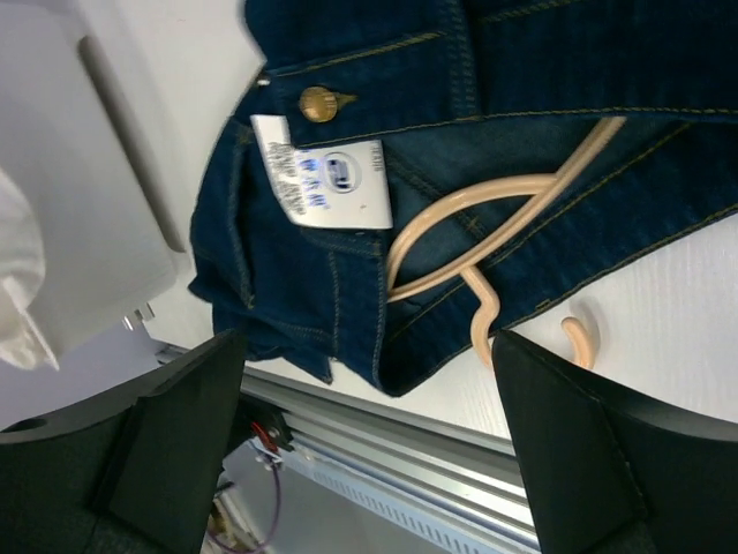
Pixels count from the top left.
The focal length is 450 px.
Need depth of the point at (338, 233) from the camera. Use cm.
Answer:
Around 26.5 centimetres.
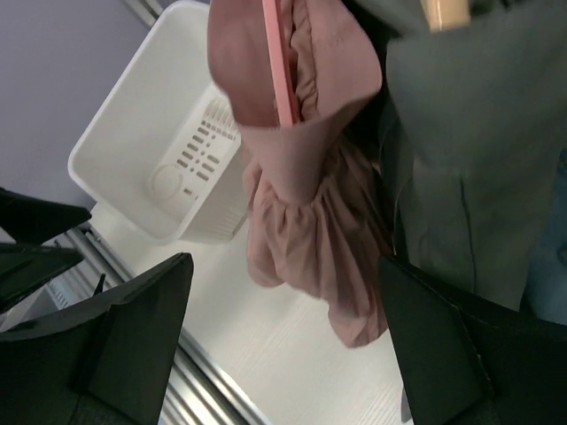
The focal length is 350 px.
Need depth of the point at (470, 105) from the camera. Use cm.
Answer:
Around 9.2 centimetres.
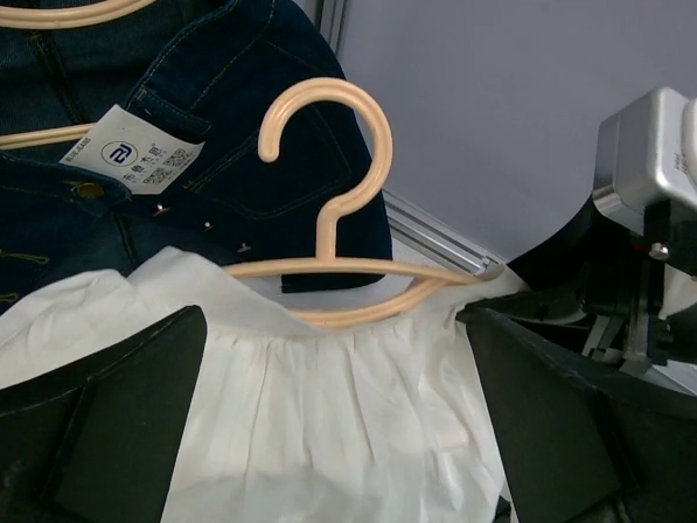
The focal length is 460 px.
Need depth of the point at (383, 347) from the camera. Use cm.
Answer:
Around 26.9 centimetres.
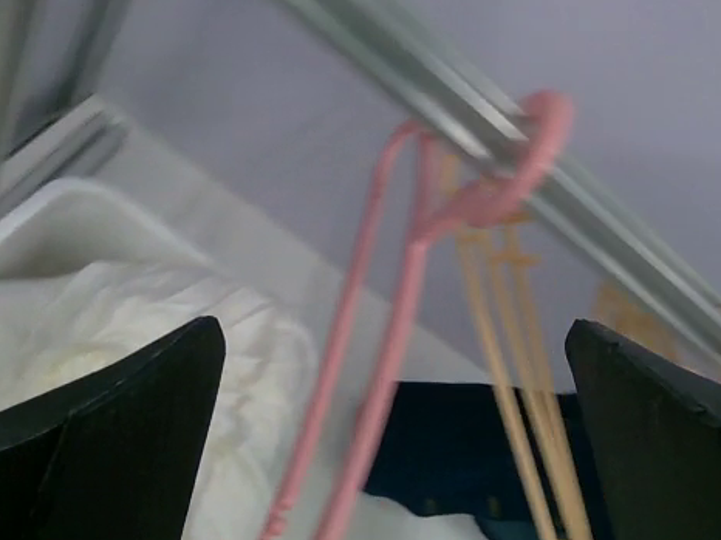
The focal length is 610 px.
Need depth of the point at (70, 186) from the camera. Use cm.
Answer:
Around 54.7 centimetres.
